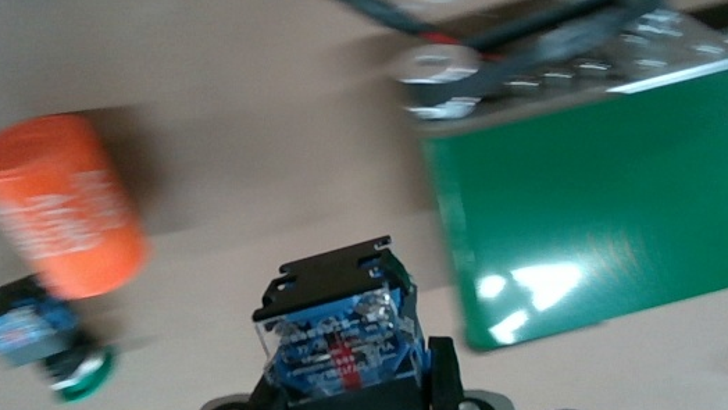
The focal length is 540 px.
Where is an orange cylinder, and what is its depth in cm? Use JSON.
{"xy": [42, 175], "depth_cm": 22.8}
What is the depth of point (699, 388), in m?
0.512
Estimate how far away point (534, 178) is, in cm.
23.3
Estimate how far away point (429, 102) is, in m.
0.204
